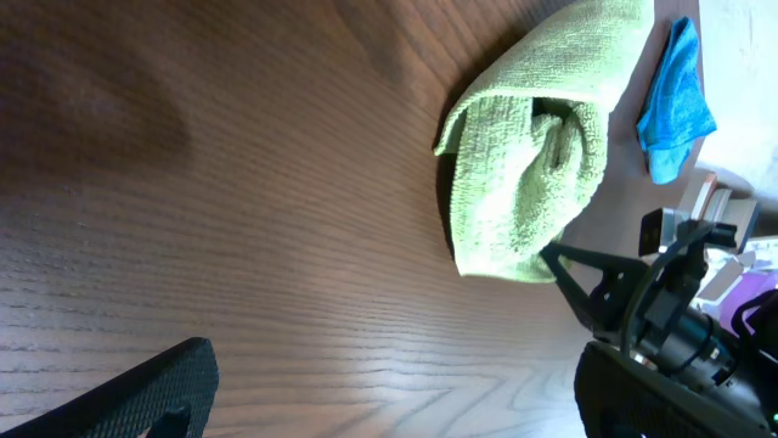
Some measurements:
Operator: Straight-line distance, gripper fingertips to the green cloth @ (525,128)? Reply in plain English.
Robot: 169 mm.
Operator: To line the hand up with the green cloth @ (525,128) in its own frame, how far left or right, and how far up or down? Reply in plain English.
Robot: Shift 75 mm right and 21 mm up.
